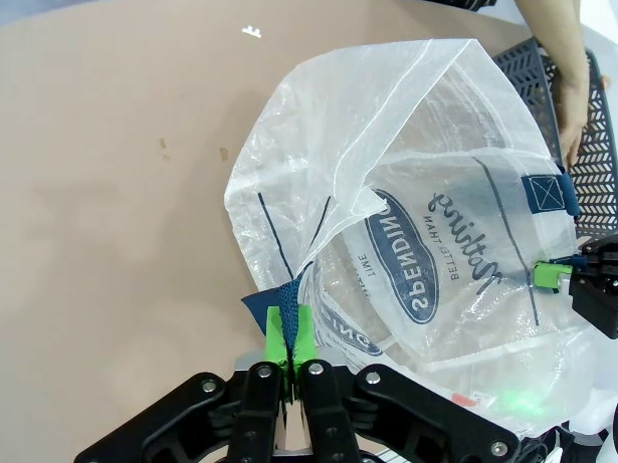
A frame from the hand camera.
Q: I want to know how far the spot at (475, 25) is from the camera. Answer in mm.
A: 459
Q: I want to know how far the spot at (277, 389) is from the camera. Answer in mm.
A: 101
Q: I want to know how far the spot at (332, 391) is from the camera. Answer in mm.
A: 98
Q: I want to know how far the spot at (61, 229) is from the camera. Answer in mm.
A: 289
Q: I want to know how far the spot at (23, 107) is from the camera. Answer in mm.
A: 268
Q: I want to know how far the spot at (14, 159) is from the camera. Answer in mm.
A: 268
